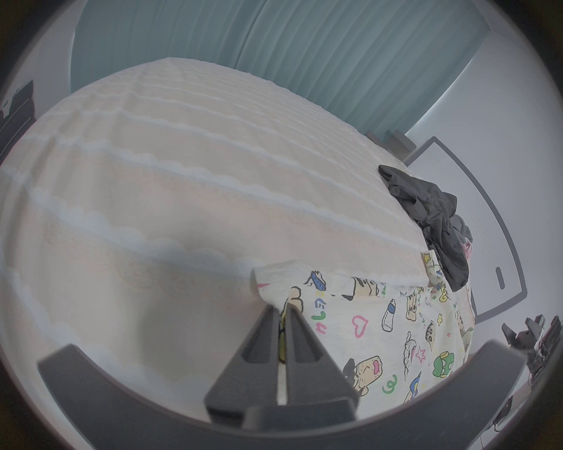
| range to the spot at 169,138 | 132 mm |
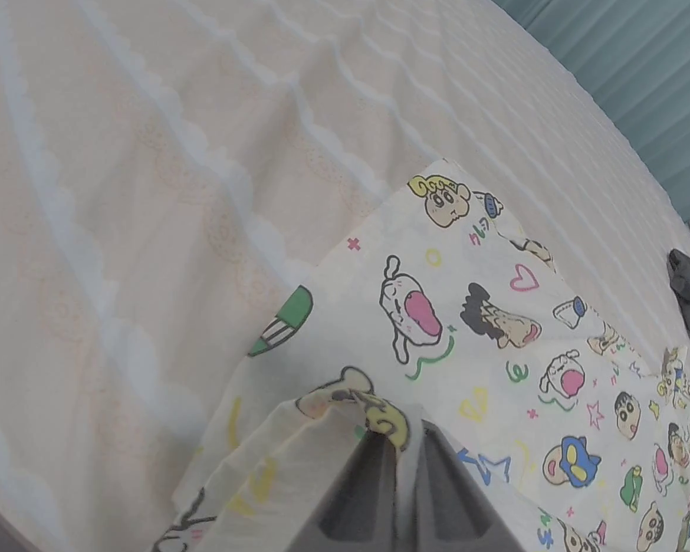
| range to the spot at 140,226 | 127 mm |
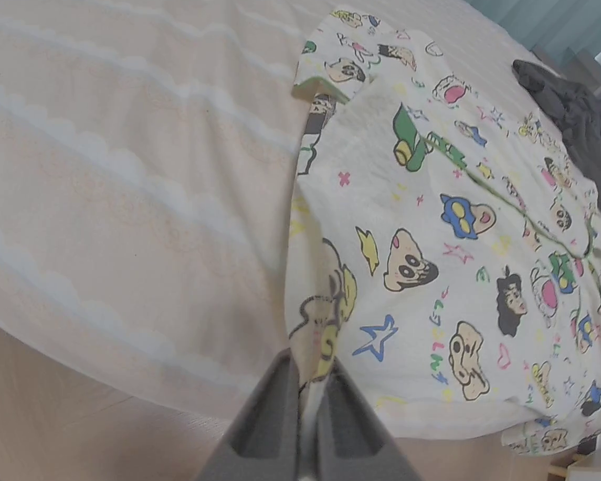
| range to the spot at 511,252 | 199 mm |
